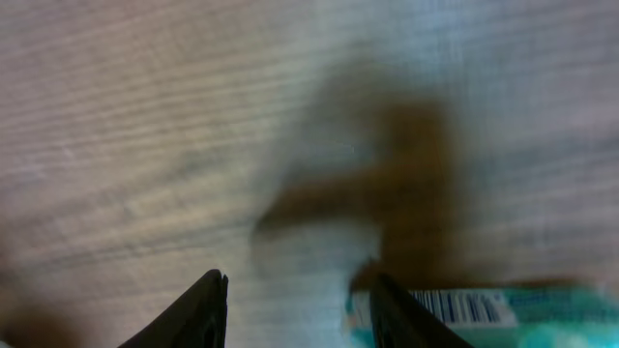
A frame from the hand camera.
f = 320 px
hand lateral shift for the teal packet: right: 73 mm
